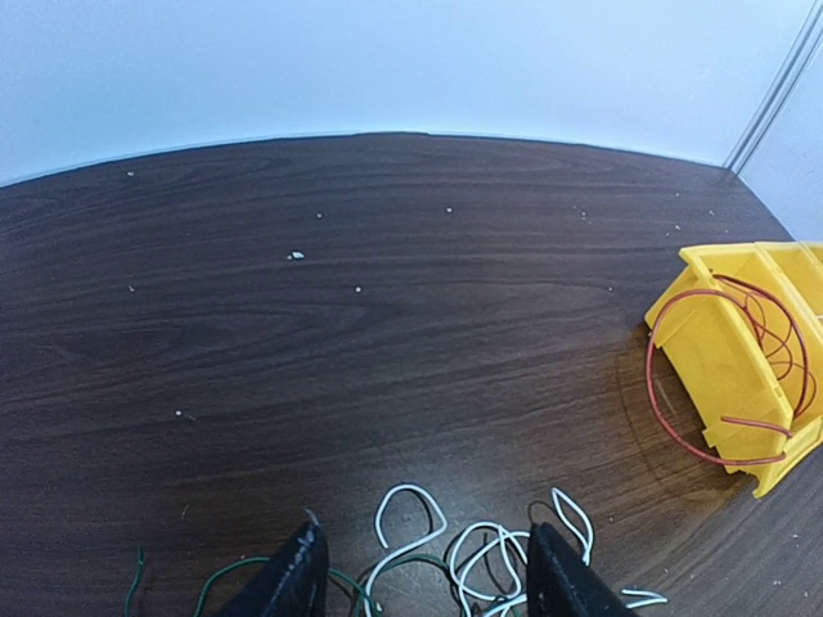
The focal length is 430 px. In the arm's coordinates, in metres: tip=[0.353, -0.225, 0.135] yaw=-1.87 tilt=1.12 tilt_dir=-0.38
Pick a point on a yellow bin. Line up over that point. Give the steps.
Yellow bin: pixel (729, 375)
Going straight down, the gripper lands at: (384, 584)
Offset right in the picture ≈ 0.223 m
Offset up in the picture ≈ 0.112 m
Picture right, in the arm's axes = (cos(yaw), sin(yaw)) = (cos(-1.87), sin(-1.87)) = (-0.295, -0.956)
Picture up, in the arm's axes = (-sin(yaw), cos(yaw)) = (0.956, -0.295)
Move = offset right · picture right + offset up · picture up = 0.223 · (-0.295, -0.956) + 0.112 · (0.956, -0.295) = (0.041, -0.246) m
New position = tip + move = (0.353, -0.225) + (0.041, -0.246) = (0.394, -0.471) m
Distance to move = √(0.041² + (-0.246)²) = 0.249 m
Lined up to begin with (within 0.02 m)? 0.249 ≥ 0.02, so no
